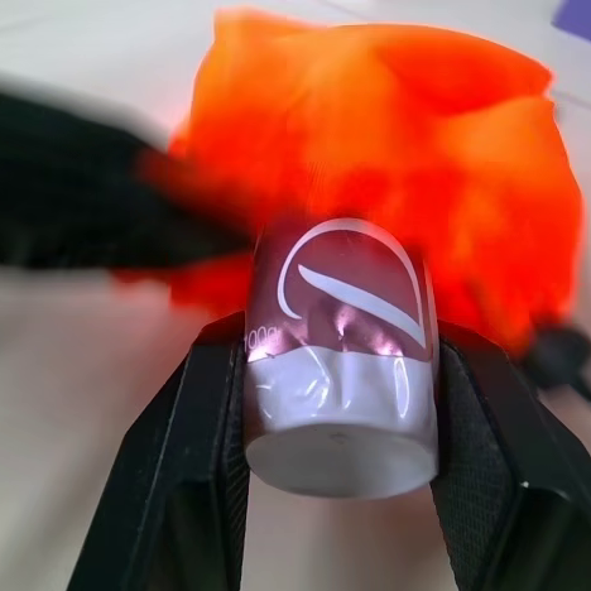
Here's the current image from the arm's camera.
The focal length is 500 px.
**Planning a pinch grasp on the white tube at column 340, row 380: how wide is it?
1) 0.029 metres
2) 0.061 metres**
1

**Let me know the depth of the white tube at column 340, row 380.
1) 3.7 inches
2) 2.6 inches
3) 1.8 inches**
2

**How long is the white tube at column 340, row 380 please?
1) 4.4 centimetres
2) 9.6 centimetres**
1

